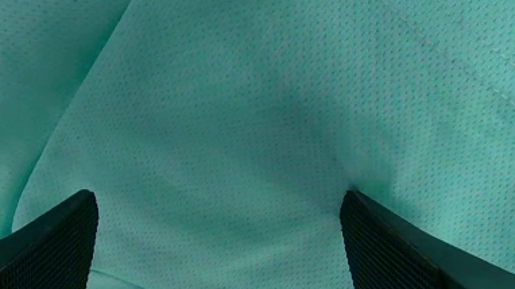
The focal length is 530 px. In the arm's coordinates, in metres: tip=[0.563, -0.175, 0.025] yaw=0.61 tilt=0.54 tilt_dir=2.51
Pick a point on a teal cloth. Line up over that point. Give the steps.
Teal cloth: at (317, 41)
Going straight down, the gripper lands at: (218, 202)
Error right in the image ≈ 0.024 m
Error up in the image ≈ 0.045 m
Image right, in the arm's axes = (cos(yaw), sin(yaw)) = (cos(0.61), sin(0.61)) = (0.820, 0.573)
Image up, in the arm's axes = (-sin(yaw), cos(yaw)) = (-0.573, 0.820)
Move = error right × image right + error up × image up = 0.024 × (0.820, 0.573) + 0.045 × (-0.573, 0.820) = (-0.006, 0.051) m
Goal = tip + move = (0.563, -0.175) + (-0.006, 0.051) = (0.557, -0.124) m
Length of the move = √((-0.006)² + 0.051²) = 0.051 m
Lined up already (within 0.02 m)? 0.051 ≥ 0.02, so no
